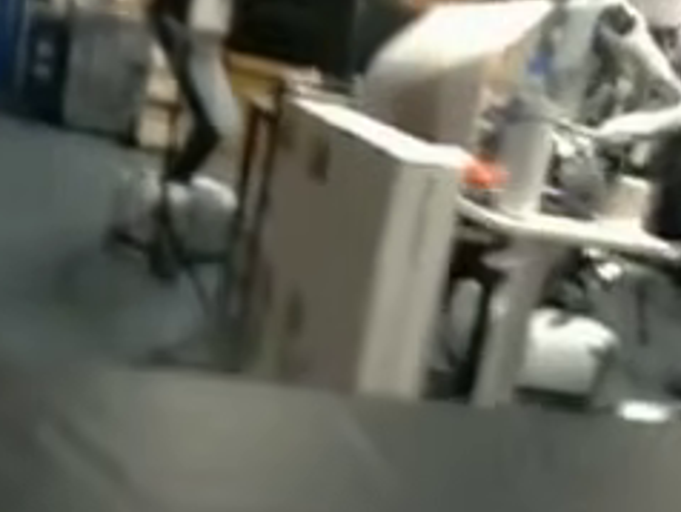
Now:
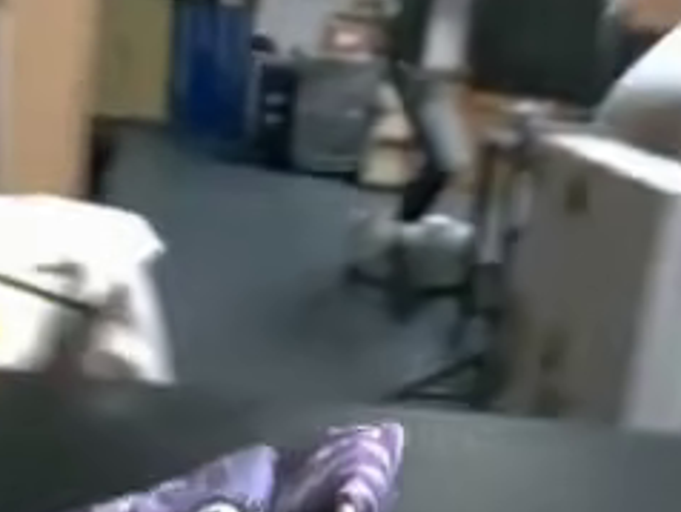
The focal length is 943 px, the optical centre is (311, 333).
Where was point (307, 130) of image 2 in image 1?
[80, 85]
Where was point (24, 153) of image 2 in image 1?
out of view
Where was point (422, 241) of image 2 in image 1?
[188, 205]
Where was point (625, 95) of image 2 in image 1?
[381, 69]
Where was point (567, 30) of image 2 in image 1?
out of view
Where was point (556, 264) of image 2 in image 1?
[300, 230]
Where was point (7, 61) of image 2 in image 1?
out of view
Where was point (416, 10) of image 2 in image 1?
out of view
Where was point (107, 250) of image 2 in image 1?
out of view
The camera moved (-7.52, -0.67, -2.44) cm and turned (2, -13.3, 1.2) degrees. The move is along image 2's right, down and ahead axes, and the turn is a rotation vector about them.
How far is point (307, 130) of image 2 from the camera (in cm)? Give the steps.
Same point in image 1: (80, 85)
Lens distortion: small
With the camera's turn undone = (80, 85) rotated by (-2, 13.3, -1.2) degrees = (300, 129)
Parallax in x = 300 − 307 = -7 px, too small to triangulate
Depth by eye ≈ 631.5 cm
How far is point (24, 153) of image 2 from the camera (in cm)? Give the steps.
Same point in image 1: out of view, so can't triangulate
Depth by eye ≈ 222.7 cm
